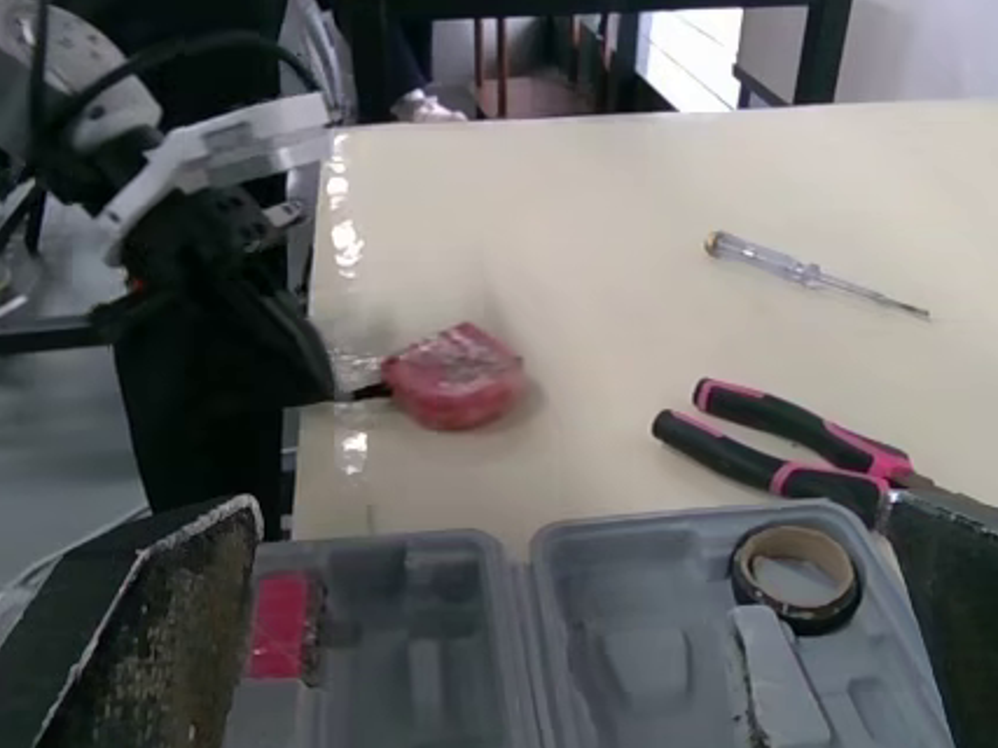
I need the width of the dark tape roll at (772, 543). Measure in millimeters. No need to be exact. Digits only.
43

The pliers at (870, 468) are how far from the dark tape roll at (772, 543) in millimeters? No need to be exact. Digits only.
75

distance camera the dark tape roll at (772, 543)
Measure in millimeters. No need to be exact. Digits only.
320

